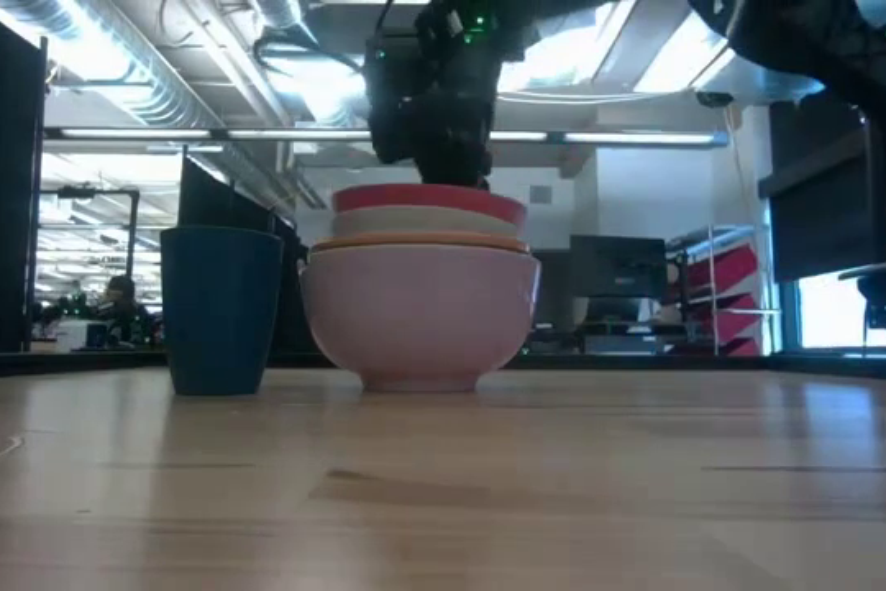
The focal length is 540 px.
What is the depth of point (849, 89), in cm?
42.7
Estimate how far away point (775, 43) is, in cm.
43.7
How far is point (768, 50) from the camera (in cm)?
44.9
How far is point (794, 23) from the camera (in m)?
0.41
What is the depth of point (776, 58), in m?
0.45
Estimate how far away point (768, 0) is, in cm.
41.3
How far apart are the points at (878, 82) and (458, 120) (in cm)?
31.5
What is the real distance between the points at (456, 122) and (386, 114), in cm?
9.3
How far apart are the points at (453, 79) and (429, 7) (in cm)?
7.4
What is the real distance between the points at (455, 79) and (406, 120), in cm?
10.2
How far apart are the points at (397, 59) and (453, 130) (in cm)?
12.1
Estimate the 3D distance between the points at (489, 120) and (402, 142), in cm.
8.3
